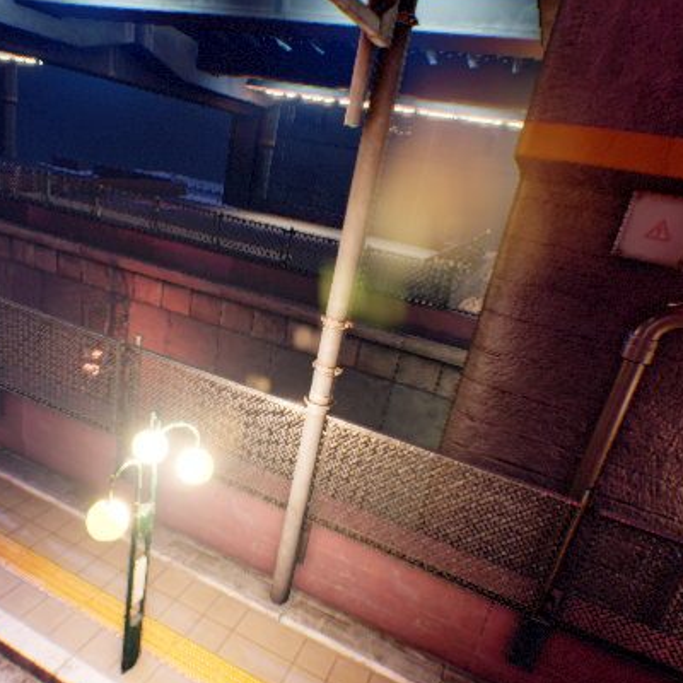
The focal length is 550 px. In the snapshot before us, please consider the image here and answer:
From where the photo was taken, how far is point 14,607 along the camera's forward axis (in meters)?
4.81

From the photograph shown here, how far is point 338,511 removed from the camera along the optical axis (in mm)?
5792

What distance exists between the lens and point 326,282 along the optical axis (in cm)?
1652

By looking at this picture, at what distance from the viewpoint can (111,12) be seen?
58.7ft

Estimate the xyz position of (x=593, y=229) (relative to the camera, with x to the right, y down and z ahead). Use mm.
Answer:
(2360, -1050, 5606)

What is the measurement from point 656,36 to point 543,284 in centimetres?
222

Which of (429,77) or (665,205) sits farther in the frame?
(429,77)

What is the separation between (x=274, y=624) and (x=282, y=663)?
46cm

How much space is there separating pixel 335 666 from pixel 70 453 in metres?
4.12

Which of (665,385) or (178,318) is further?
(178,318)

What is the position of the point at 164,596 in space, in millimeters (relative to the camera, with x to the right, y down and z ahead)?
(-1851, 2658, 5379)

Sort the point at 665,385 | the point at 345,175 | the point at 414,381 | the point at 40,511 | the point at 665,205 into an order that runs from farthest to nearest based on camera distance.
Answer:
the point at 345,175 → the point at 414,381 → the point at 40,511 → the point at 665,385 → the point at 665,205

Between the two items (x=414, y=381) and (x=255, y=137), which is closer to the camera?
(x=414, y=381)

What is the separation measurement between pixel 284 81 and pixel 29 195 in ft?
48.5

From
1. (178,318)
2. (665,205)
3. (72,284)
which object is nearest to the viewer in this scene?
(665,205)

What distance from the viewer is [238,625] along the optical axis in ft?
17.3

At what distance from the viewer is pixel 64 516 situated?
6121mm

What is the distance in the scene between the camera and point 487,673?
17.5 feet

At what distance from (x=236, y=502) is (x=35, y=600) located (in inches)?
86.4

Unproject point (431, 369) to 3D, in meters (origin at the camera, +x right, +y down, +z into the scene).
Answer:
(2.43, 0.84, 15.86)

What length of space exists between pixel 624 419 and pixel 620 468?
1.79 ft

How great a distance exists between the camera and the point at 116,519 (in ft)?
11.8

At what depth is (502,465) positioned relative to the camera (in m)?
6.40
